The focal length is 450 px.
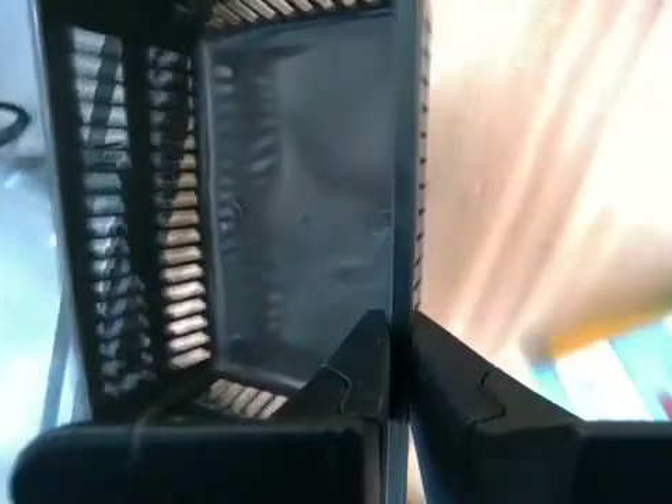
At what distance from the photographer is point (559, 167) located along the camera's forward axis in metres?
0.17

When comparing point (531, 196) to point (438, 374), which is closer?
point (438, 374)

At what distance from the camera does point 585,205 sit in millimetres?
167

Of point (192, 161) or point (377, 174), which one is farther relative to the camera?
point (192, 161)

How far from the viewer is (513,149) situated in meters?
0.17

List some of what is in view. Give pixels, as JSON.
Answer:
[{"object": "black mesh tray", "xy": [254, 210]}]

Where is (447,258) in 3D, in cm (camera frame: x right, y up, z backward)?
(4.7, -0.3, -19.2)

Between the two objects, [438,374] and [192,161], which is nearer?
[438,374]

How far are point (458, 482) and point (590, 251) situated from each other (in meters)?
0.14

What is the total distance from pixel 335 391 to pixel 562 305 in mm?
140

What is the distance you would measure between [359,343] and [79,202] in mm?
100

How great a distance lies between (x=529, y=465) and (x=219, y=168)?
0.473 feet

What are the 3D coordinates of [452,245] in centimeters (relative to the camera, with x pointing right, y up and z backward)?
(4.9, 0.3, -19.0)

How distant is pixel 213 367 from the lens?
0.17 metres

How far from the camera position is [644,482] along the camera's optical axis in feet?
0.12

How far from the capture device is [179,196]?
16.3 cm

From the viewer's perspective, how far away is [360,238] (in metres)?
0.15

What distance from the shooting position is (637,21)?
0.15m
